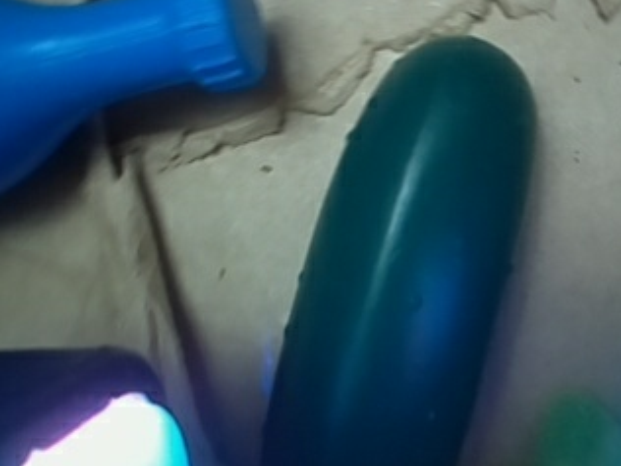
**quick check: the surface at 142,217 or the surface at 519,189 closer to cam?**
It's the surface at 519,189.

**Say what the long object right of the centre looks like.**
A plastic pickle or cucumber

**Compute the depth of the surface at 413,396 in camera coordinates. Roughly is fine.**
Roughly 8 centimetres.

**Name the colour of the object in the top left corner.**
Bright blue

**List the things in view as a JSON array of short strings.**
["long dark green rounded object", "blue plastic object", "dark object with a bright glowing patch", "blurry green object", "pale cracked surface"]

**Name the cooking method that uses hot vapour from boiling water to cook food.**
Steaming

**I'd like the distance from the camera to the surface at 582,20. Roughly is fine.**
9 centimetres.

